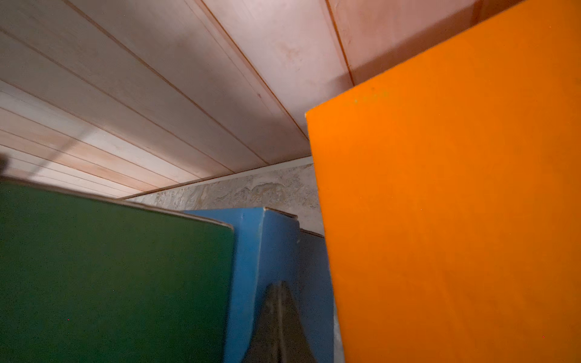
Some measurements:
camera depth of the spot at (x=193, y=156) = 319 millimeters.
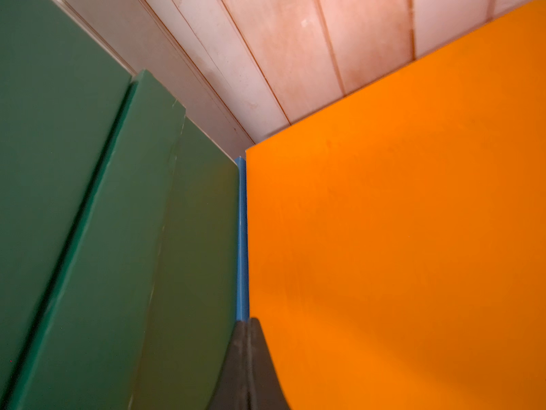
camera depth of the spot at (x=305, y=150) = 205 millimeters.
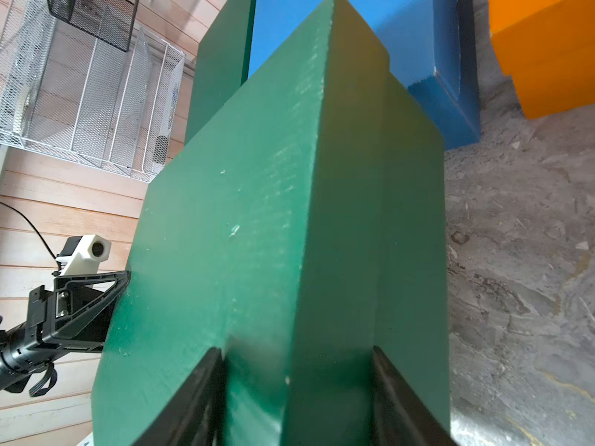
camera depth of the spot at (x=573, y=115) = 193 millimeters.
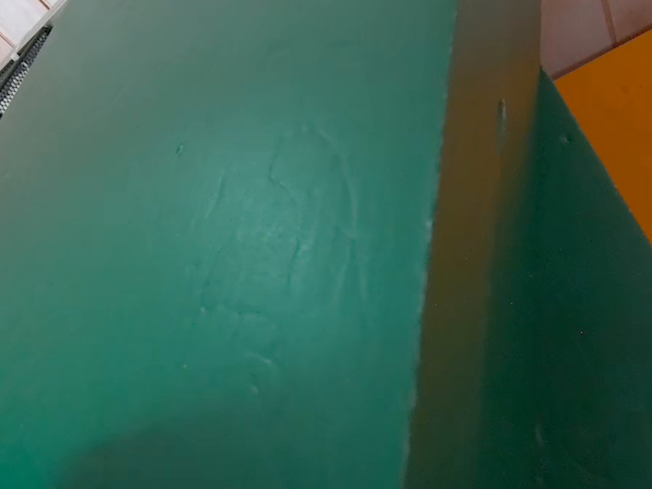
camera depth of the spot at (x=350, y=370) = 79 millimeters.
